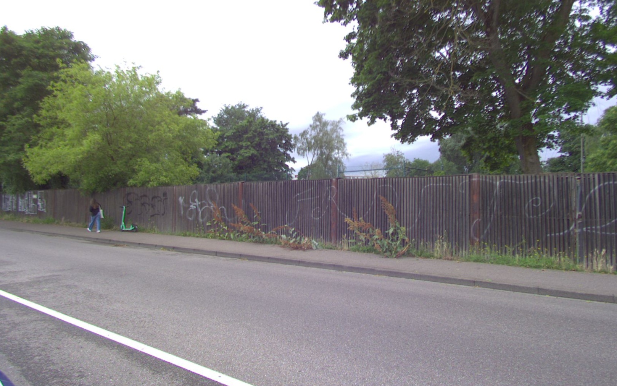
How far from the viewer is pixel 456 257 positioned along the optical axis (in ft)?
30.6

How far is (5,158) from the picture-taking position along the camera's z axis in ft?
69.5

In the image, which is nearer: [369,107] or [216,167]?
[369,107]

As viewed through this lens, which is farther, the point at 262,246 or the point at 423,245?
the point at 262,246

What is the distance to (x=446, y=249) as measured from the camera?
9539 millimetres

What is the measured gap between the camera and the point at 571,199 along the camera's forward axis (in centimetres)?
819

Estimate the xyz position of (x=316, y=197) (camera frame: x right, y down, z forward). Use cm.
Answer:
(25, 13, 1199)

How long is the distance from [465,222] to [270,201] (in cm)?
629

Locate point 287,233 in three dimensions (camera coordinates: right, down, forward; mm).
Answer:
(-683, 1313, 12613)

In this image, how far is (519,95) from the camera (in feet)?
54.6

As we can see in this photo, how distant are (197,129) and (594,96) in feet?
59.3

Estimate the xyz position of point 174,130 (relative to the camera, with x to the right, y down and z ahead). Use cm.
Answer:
(-651, -293, 1829)

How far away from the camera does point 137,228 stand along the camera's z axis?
16872 millimetres

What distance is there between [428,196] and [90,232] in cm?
1505

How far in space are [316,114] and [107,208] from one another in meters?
63.2

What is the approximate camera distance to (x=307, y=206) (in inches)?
479

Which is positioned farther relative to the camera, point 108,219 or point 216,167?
point 216,167

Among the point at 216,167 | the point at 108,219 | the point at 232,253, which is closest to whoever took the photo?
the point at 232,253

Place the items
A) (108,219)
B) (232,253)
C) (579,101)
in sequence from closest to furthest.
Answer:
(232,253) < (579,101) < (108,219)

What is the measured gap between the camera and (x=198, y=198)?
15226 millimetres

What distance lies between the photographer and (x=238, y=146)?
2644 inches

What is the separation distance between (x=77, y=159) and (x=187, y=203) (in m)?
4.69

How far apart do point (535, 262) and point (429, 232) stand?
2.48 m
